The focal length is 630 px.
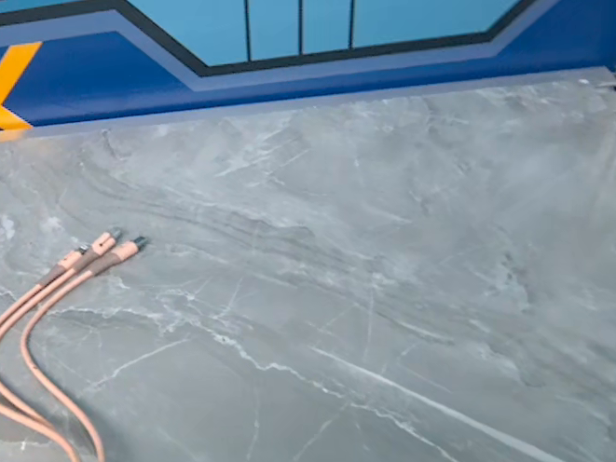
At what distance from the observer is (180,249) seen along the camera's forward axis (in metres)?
0.373

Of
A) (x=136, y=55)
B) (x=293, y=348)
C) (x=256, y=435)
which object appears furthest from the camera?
(x=136, y=55)

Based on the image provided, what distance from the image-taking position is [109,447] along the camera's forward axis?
0.923 feet

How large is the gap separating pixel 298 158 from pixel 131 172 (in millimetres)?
112

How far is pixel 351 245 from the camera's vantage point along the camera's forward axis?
1.241 feet

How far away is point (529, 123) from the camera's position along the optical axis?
45.6cm

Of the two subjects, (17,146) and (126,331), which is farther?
(17,146)

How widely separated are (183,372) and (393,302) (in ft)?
0.370

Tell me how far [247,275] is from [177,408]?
0.087 m

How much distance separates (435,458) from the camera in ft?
0.958

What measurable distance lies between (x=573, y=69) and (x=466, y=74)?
0.232ft

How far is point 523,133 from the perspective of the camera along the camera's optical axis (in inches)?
17.65

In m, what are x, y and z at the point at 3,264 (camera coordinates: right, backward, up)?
(-0.188, -0.359, -0.020)

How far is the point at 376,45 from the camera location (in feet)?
1.641

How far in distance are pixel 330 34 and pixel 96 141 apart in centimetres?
18.6

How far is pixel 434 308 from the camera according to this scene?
13.74 inches

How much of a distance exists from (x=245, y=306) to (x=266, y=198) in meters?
0.084

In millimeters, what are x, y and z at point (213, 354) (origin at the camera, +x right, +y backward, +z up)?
(-49, -322, -59)

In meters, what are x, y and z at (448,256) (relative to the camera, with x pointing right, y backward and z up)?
(0.067, -0.374, -0.013)

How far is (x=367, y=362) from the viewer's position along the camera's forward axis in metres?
0.324

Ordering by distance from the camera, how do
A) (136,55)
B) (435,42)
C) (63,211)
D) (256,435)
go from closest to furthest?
1. (256,435)
2. (63,211)
3. (136,55)
4. (435,42)

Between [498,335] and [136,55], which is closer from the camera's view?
[498,335]

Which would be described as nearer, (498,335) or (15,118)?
(498,335)
